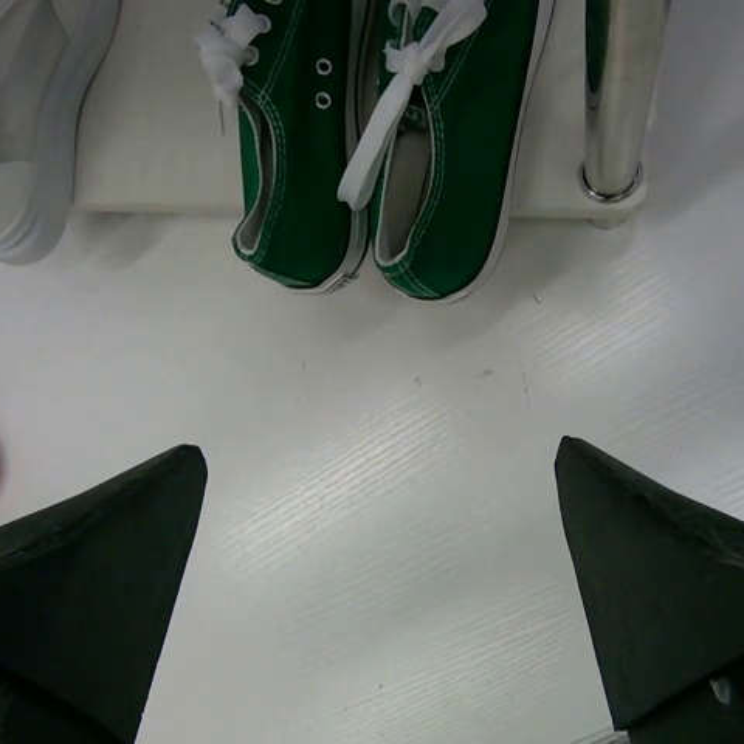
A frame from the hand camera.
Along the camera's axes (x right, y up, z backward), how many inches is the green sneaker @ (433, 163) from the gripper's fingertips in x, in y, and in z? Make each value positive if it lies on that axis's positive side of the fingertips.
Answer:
(0.8, 4.6, -5.2)
